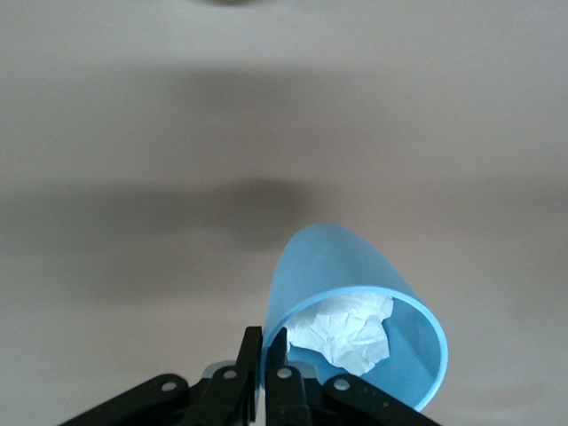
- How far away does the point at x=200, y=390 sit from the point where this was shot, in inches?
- 4.5 inches
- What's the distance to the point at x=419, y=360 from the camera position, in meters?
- 0.160 meters
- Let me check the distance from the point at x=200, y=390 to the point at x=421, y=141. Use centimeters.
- 30.6 centimeters
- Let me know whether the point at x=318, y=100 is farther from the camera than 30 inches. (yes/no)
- no
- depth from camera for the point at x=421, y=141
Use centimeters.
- 33.8 centimeters
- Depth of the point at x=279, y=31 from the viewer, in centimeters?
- 27.7 centimeters
